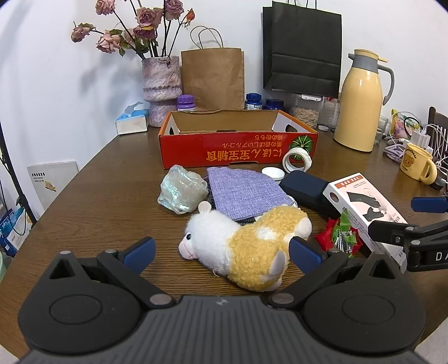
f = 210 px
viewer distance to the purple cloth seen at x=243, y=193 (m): 0.285
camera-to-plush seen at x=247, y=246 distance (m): 0.172
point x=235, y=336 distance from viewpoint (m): 0.043
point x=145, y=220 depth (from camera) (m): 0.277
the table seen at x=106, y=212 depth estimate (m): 0.287
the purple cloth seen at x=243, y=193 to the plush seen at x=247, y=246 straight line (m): 0.121
